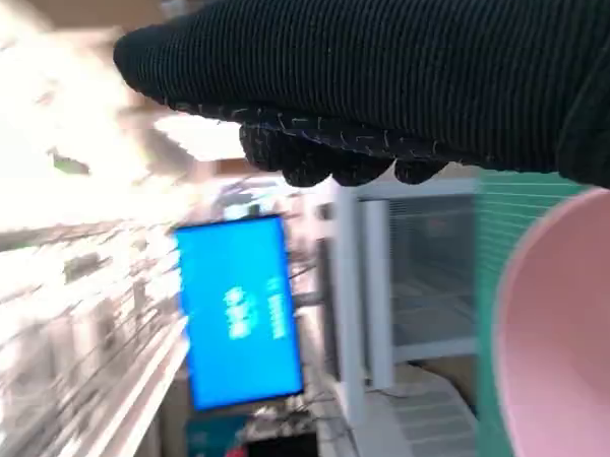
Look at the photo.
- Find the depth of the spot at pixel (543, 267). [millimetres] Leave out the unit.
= 204
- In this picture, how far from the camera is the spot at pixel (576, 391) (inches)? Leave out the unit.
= 8.1
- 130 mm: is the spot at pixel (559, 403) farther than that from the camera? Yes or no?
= yes
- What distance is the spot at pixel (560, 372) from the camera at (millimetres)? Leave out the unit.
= 209
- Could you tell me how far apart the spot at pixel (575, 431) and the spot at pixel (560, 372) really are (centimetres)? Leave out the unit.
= 2.7
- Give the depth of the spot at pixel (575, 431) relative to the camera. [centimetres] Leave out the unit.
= 20.1
